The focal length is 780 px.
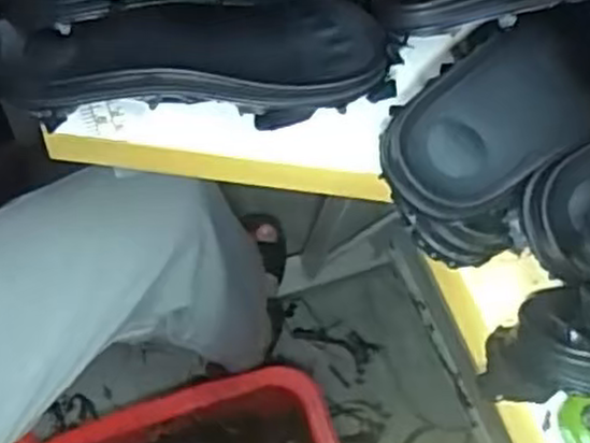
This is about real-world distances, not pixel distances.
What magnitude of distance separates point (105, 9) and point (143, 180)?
0.224 metres

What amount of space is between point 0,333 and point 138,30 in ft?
0.844

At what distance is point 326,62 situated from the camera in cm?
46.9

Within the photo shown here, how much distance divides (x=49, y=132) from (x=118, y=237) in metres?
0.178

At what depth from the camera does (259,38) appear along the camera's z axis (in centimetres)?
46.7

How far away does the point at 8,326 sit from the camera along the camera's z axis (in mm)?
560

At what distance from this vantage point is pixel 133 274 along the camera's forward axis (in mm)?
617

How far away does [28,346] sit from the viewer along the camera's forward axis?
567mm

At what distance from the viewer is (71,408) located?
115.2cm

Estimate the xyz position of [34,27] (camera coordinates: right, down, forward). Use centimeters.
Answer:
(-15.5, -11.5, 43.8)

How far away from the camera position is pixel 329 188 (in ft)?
1.607

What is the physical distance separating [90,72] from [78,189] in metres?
0.215

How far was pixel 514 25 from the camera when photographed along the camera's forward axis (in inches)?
18.42

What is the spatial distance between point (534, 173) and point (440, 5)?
110mm

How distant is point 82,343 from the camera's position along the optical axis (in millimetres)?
597

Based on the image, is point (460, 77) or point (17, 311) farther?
point (17, 311)

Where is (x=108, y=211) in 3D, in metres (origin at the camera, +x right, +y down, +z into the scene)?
(-0.152, -0.009, 0.615)

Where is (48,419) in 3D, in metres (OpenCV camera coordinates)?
(-0.364, 0.288, 1.138)

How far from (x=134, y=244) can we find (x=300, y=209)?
0.696 m
